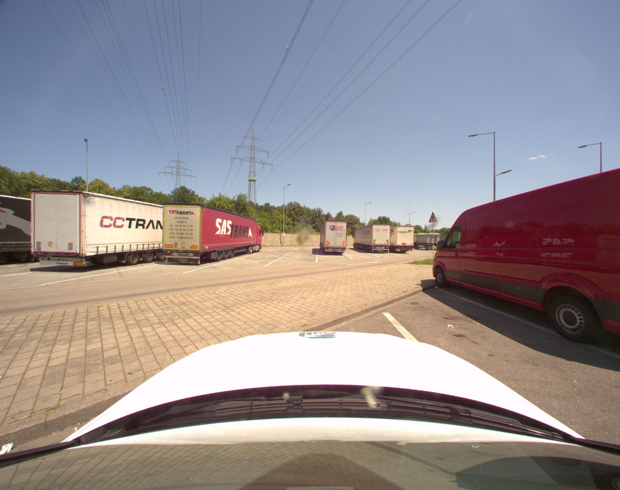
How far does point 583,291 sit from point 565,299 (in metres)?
0.33

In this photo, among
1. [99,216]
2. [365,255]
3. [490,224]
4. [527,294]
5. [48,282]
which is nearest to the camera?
[527,294]

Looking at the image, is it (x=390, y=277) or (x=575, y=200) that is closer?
(x=575, y=200)

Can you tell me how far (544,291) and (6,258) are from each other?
975 inches

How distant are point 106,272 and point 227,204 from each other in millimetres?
33822

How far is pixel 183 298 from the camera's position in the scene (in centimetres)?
587

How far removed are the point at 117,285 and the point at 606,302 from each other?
12.5 m

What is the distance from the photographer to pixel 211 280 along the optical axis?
31.3 ft

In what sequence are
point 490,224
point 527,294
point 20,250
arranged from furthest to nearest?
point 20,250 > point 490,224 > point 527,294

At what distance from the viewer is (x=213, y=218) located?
16827 mm

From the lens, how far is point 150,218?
16.0m

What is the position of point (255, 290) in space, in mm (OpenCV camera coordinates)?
(-1752, 1363, 6849)

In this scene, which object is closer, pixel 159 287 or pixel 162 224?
pixel 159 287

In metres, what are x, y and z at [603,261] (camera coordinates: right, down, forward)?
(3.94, 0.25, 3.16)

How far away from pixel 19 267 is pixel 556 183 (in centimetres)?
2299

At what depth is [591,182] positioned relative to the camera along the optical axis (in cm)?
340

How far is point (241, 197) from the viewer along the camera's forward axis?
150 ft

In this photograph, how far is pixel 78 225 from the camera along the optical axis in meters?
11.1

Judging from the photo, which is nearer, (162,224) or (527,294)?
(527,294)

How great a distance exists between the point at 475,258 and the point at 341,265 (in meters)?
9.88

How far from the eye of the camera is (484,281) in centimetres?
569

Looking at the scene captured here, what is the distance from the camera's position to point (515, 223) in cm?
476

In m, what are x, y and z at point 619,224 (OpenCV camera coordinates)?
(3.98, -0.25, 3.03)
